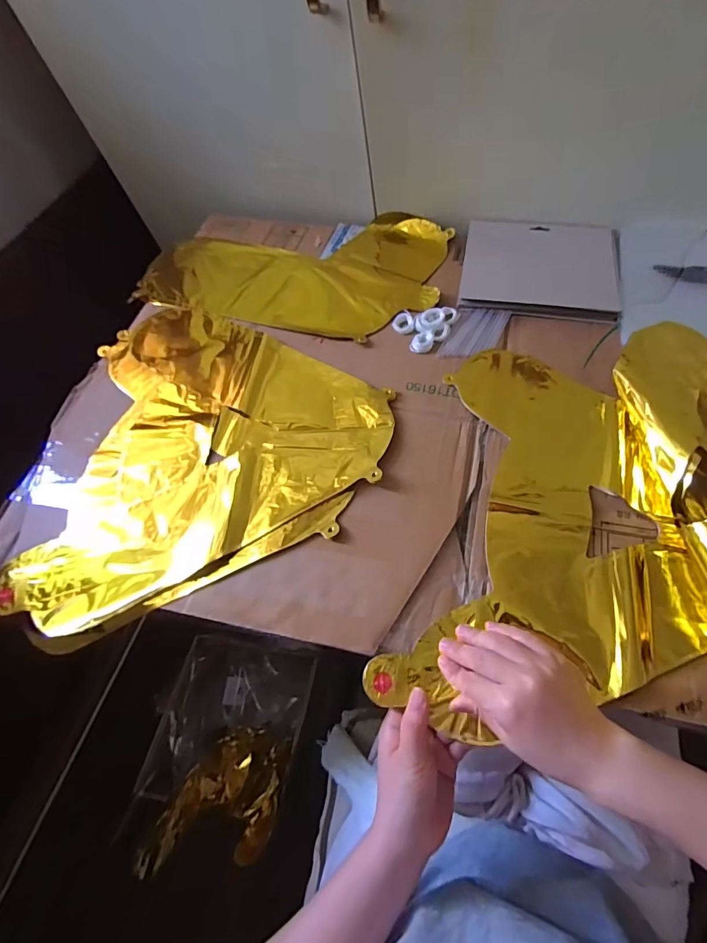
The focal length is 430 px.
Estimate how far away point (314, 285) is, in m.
0.598
